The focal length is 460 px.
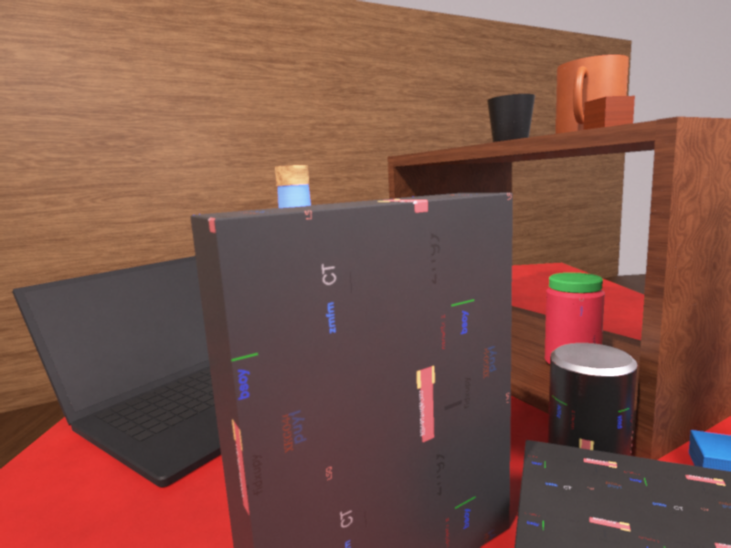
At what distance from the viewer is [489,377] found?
331mm

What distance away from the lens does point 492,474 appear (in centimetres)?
34.9

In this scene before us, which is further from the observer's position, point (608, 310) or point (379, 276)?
point (608, 310)

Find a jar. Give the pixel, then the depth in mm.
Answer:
[574, 310], 590 mm

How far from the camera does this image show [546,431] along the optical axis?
1.665 ft

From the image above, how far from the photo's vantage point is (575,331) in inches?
23.41

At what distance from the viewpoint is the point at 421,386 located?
11.69 inches

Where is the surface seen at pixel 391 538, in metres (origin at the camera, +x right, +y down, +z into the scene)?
(0.017, 0.175, 0.302)

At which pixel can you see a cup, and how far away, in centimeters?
(511, 116), 75.1 centimeters

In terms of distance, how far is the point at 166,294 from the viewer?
730 mm

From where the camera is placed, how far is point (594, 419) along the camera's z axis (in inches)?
16.12

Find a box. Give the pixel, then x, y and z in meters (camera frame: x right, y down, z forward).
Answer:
[362,370], at (-0.002, 0.057, 0.270)

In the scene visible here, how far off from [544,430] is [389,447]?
294 millimetres

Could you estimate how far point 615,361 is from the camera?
0.417 metres

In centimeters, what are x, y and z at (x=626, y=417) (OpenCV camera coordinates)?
(23.5, 13.0, 41.1)

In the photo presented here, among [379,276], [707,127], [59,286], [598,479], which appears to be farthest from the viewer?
[59,286]

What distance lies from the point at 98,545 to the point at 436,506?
0.284m

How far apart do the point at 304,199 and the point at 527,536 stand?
316 mm

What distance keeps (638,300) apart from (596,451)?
71.2 centimetres

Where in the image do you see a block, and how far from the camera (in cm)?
(609, 111), 47.2 cm

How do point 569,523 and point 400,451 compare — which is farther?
point 569,523
